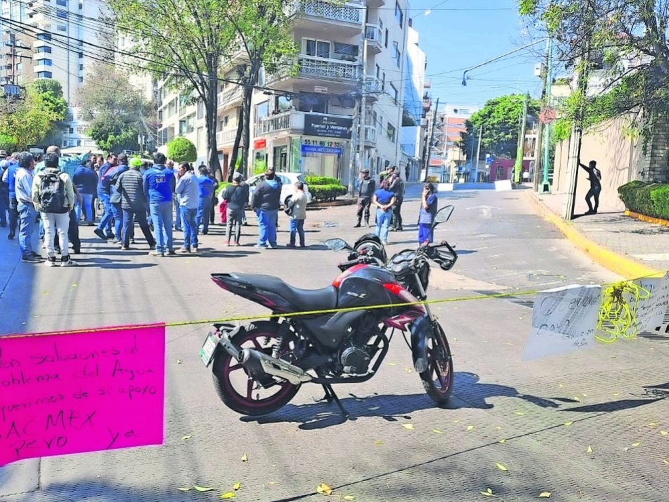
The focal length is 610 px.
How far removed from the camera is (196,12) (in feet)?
72.2

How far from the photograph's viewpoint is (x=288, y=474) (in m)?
3.45

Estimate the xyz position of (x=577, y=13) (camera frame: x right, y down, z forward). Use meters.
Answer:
(5.24, -5.11, 13.38)

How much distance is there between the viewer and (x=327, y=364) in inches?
165

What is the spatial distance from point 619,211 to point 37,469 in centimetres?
1922

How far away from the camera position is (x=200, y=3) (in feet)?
71.2

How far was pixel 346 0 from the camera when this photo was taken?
98.9 feet

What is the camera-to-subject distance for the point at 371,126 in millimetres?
36912

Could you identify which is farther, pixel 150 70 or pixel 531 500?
pixel 150 70

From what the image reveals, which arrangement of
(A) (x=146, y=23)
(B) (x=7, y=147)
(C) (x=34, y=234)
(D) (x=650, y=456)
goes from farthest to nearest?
1. (B) (x=7, y=147)
2. (A) (x=146, y=23)
3. (C) (x=34, y=234)
4. (D) (x=650, y=456)

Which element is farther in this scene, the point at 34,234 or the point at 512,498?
the point at 34,234

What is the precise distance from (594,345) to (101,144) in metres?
58.1

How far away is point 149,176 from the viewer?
1051cm

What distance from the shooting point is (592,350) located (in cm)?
630

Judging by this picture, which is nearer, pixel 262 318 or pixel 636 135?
pixel 262 318

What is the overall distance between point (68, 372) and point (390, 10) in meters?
42.7

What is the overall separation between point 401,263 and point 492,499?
1766mm

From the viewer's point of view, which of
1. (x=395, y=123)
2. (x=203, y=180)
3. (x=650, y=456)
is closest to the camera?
(x=650, y=456)

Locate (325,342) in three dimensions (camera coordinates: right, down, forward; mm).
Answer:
(-65, 616, 4129)

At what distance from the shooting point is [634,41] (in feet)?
42.2

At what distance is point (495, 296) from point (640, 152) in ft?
53.9

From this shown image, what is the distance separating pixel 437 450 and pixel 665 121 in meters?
16.6

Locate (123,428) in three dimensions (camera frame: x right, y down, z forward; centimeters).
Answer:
(-99, 83, 284)
